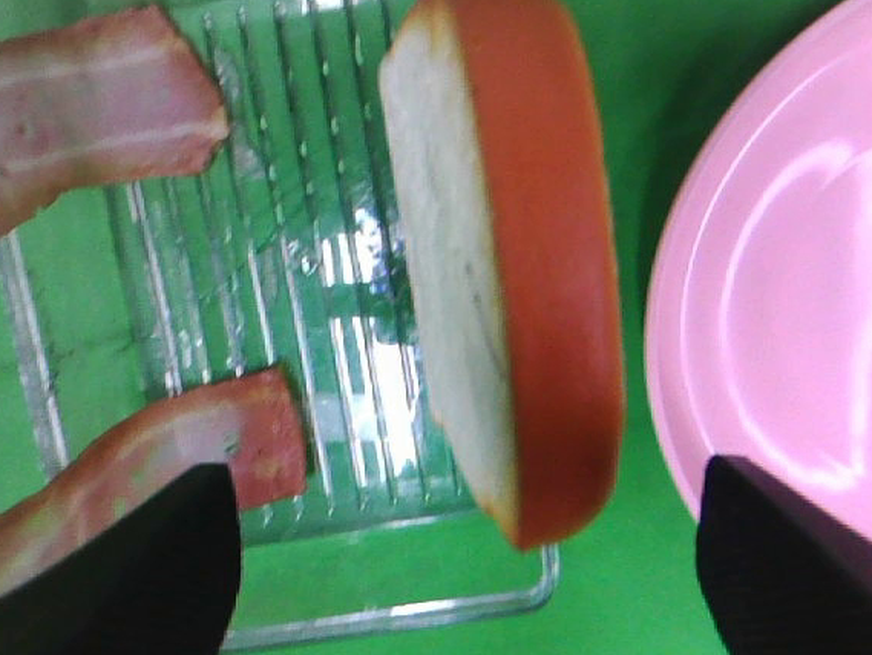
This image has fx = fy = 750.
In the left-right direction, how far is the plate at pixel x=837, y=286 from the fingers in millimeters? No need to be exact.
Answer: Best guess: 118 mm right.
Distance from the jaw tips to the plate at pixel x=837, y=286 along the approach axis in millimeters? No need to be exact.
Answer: Roughly 122 mm ahead of the tips.
